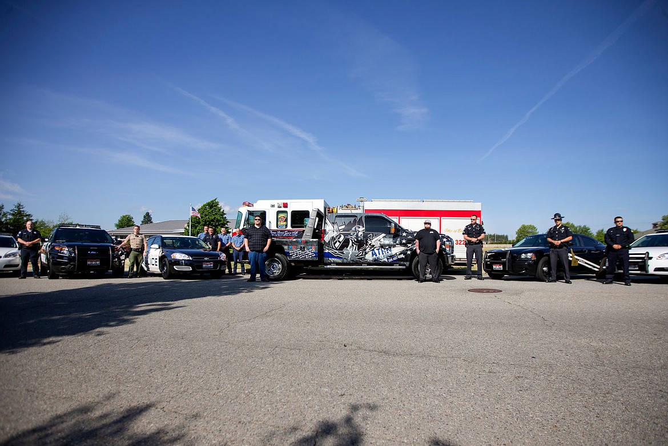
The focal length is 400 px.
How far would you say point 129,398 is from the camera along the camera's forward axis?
10.4 feet

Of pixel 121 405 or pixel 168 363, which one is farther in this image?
pixel 168 363

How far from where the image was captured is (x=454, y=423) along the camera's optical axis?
282 cm

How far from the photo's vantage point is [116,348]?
4480mm

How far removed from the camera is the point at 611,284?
36.7 feet

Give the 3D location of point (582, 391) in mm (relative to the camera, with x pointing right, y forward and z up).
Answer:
(2092, 3352, -1423)

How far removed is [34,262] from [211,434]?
44.6 ft

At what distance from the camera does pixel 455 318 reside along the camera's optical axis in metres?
6.13

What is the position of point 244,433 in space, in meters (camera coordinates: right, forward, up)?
(-0.60, 2.67, -1.41)

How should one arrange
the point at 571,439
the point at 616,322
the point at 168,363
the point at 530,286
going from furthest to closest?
1. the point at 530,286
2. the point at 616,322
3. the point at 168,363
4. the point at 571,439

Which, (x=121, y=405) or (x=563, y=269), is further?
(x=563, y=269)

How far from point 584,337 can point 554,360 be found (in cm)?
125

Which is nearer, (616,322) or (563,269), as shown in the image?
(616,322)

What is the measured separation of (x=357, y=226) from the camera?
42.9 ft

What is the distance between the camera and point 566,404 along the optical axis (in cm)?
312

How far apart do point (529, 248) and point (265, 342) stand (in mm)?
10509

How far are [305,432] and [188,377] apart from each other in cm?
148

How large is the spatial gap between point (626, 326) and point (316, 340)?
14.4 ft

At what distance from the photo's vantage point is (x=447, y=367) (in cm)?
392

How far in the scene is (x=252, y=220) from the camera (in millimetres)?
16562

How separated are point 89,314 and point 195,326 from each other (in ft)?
7.03

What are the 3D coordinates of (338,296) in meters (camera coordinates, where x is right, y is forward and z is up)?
(0.11, 8.61, -1.59)

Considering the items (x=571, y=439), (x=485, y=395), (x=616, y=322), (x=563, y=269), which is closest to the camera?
(x=571, y=439)
